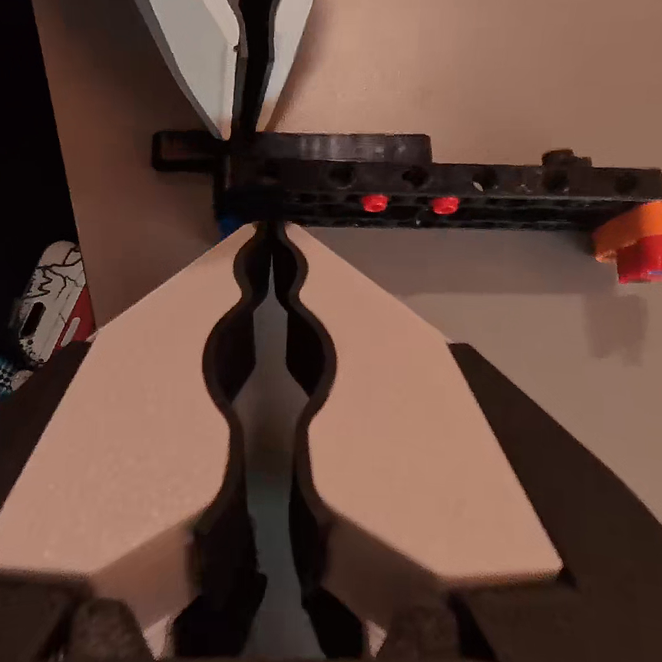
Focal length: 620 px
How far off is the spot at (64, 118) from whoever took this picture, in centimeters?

15.0 cm from the camera.

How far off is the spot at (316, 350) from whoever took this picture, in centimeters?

Depth: 10.1 cm.

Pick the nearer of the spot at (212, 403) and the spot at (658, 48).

It looks like the spot at (212, 403) is nearer.

